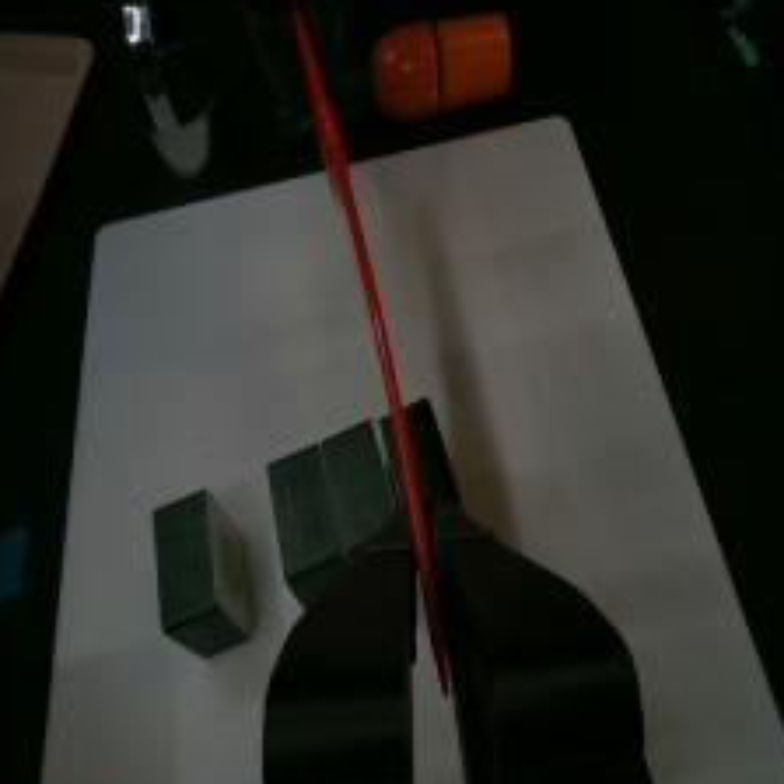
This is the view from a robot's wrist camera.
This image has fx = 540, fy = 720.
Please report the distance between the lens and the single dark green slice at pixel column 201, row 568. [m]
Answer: 0.167 m.
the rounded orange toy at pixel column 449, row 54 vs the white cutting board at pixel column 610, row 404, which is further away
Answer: The rounded orange toy.
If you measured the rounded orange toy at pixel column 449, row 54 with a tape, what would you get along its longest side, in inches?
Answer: 2.5 in.
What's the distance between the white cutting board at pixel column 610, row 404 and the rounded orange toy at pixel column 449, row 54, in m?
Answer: 0.139 m.
